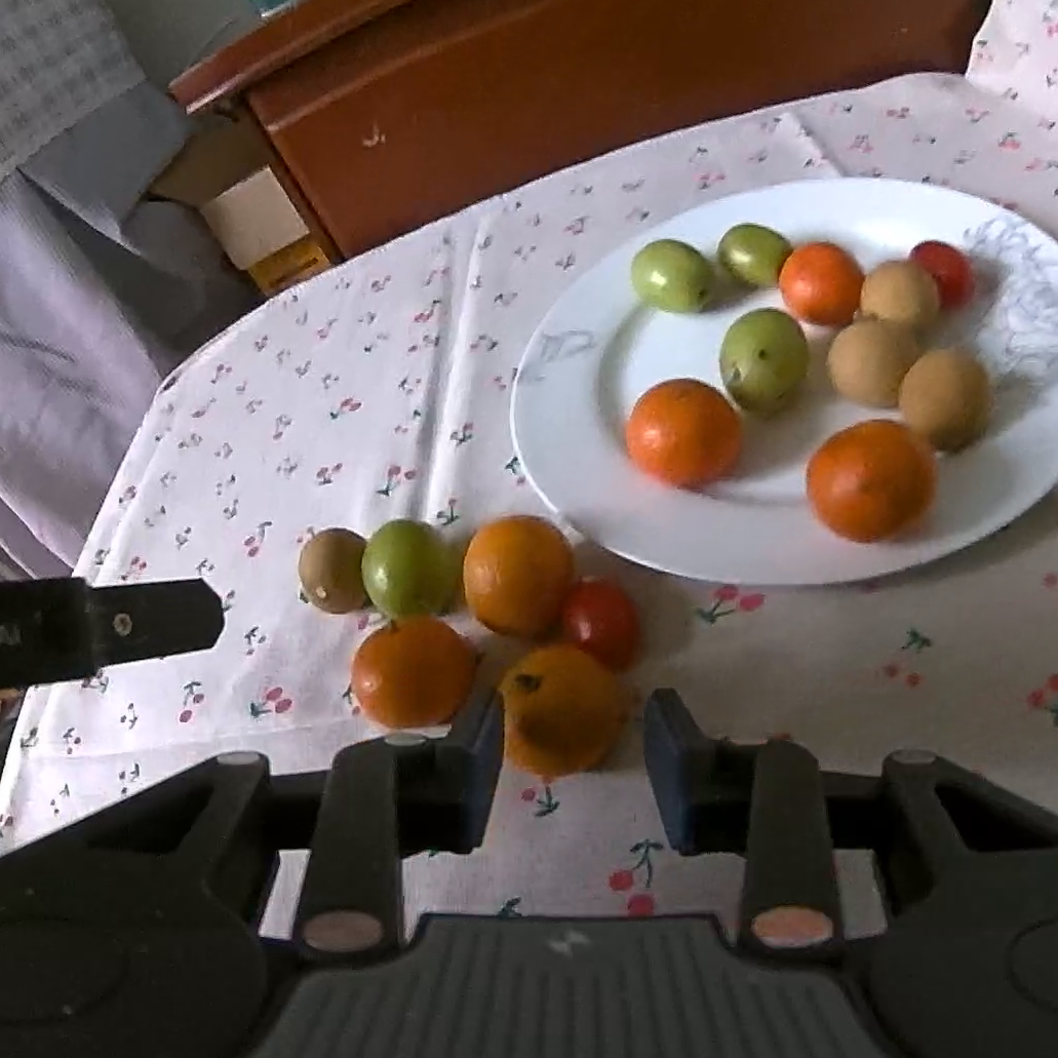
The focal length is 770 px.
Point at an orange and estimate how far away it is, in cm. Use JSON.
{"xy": [870, 482], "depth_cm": 16.4}
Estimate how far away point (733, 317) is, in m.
0.27
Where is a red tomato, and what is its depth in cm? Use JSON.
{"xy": [949, 270], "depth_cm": 21.8}
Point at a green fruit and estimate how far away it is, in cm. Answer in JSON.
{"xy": [761, 353], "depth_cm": 21.6}
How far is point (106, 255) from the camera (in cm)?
51.5
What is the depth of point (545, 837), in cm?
17.3
